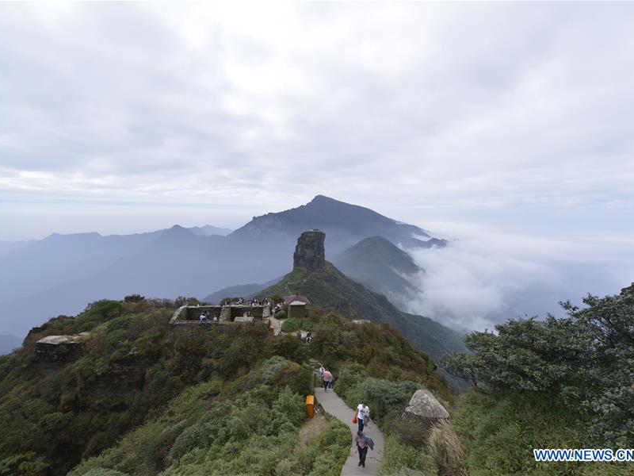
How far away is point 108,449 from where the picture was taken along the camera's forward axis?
14677mm

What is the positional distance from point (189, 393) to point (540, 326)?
18195mm

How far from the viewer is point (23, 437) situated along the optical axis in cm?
1437

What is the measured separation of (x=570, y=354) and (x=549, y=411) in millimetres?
1783

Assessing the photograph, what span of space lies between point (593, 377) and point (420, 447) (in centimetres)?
497

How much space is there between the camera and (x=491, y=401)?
9127mm

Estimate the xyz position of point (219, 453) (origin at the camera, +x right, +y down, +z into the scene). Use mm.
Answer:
(-3583, 7874, 9868)

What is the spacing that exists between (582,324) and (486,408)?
152 inches

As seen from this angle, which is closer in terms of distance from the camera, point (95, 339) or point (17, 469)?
point (17, 469)

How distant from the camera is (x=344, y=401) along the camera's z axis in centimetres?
1372

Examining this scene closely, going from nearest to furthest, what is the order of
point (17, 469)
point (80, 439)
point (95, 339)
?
1. point (17, 469)
2. point (80, 439)
3. point (95, 339)

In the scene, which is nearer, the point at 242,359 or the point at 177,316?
the point at 242,359

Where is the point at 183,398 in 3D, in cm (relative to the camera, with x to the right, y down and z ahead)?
(-824, 990, 1647)

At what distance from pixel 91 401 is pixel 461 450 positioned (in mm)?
21800

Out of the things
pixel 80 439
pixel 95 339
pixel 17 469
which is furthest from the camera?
pixel 95 339

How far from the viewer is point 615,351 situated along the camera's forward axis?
7.63 metres

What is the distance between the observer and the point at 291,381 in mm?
13616

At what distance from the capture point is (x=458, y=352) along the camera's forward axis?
37.2 feet

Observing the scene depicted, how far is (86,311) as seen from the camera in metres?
27.3

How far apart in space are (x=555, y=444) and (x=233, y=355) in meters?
15.9

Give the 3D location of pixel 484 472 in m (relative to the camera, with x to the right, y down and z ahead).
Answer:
(3.95, 5.63, 6.87)

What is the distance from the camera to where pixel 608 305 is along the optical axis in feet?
28.7

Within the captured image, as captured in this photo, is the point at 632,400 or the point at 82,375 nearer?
the point at 632,400
